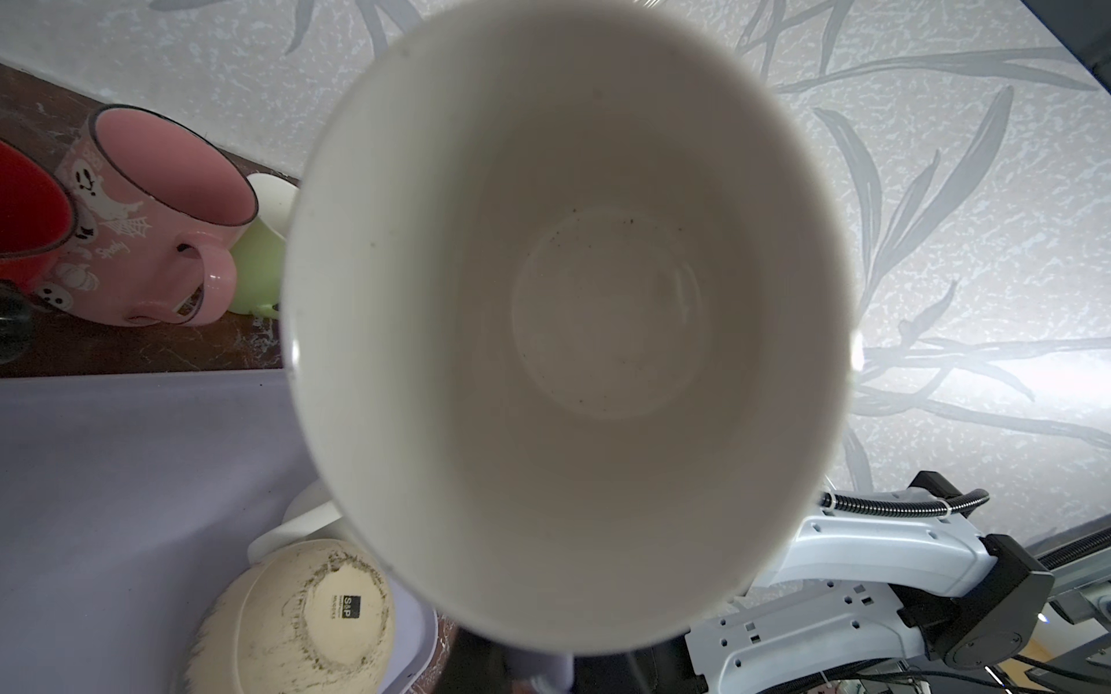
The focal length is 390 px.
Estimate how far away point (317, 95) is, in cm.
52.3
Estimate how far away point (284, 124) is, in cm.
52.8
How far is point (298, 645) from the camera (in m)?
0.192
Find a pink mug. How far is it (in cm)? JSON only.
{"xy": [175, 220], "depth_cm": 23.7}
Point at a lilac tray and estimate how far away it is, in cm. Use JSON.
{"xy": [152, 468], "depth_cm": 25.3}
